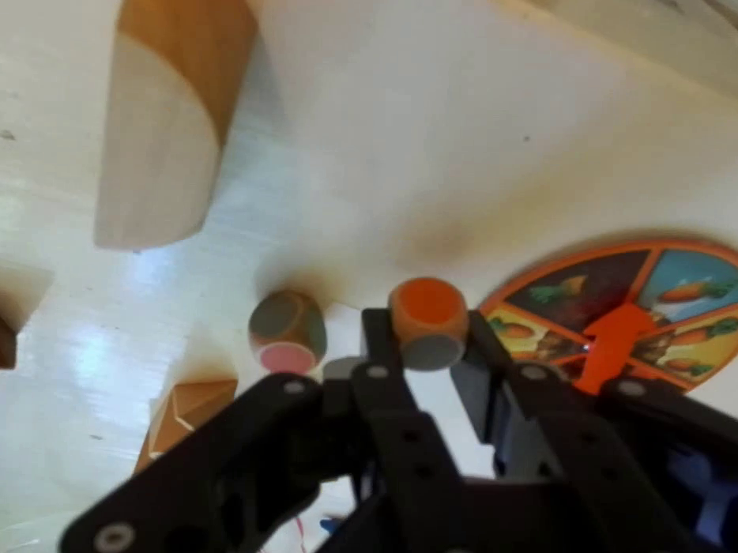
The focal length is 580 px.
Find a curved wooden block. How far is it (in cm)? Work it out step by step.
Pixel: (160, 150)
Edge pixels: (107, 117), (227, 129)
Span in pixels = √((227 − 107)² + (129 − 117)²) = 121 px
True span ≈ 2.2 cm
Depth = focal length × true span ÷ span in pixels = 580 × 2.2 ÷ 121 = 10.5 cm
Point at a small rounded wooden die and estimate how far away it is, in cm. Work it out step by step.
Pixel: (429, 303)
Edge pixels: (424, 277), (437, 369)
Span in pixels = √((437 − 424)² + (369 − 277)²) = 93 px
True span ≈ 2.5 cm
Depth = focal length × true span ÷ span in pixels = 580 × 2.5 ÷ 93 = 15.6 cm
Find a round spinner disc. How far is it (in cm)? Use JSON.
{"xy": [688, 280], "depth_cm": 16.5}
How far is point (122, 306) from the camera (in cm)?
18.4
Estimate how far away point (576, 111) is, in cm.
13.1
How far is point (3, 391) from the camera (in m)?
0.22
